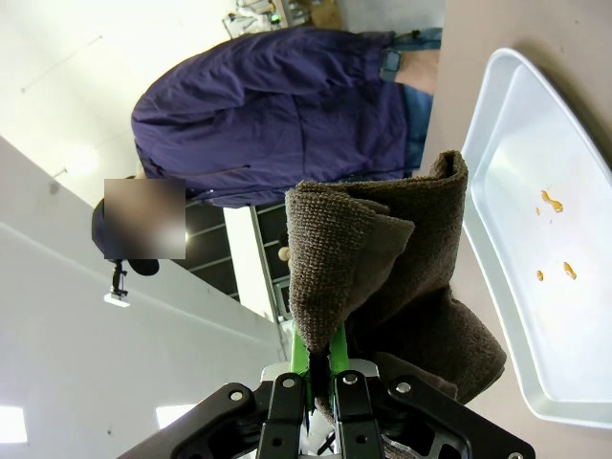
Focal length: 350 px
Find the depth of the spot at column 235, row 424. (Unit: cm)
About 9.1 centimeters.

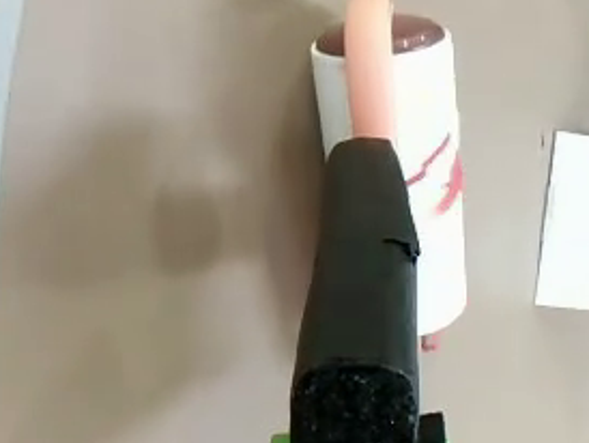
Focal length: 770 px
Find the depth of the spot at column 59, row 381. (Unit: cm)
About 19.8 centimeters.

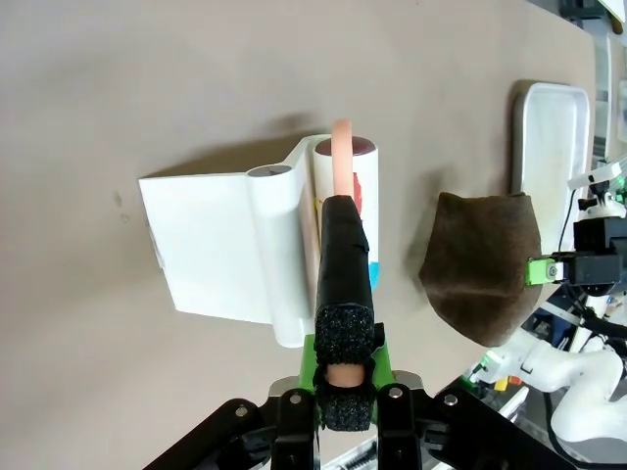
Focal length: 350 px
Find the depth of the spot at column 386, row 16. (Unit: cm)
About 25.3 centimeters.

